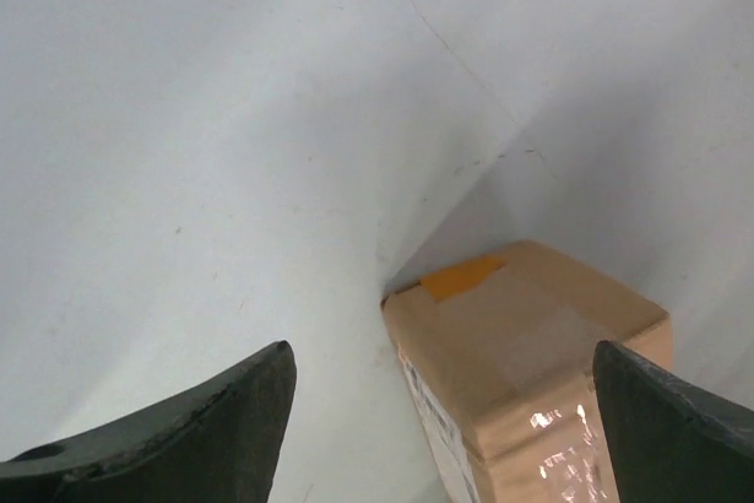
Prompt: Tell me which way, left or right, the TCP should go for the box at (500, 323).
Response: Right

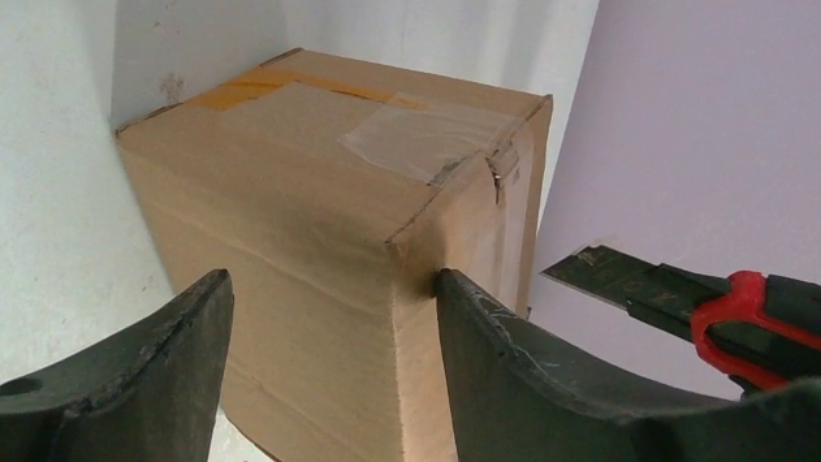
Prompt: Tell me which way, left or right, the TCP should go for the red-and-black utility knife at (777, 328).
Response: Right

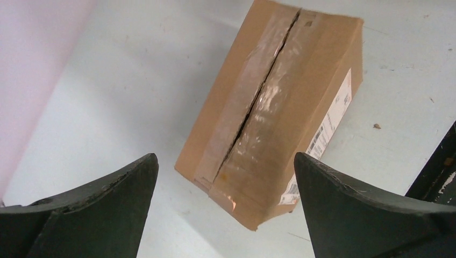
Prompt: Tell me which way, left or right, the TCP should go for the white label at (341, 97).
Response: Right

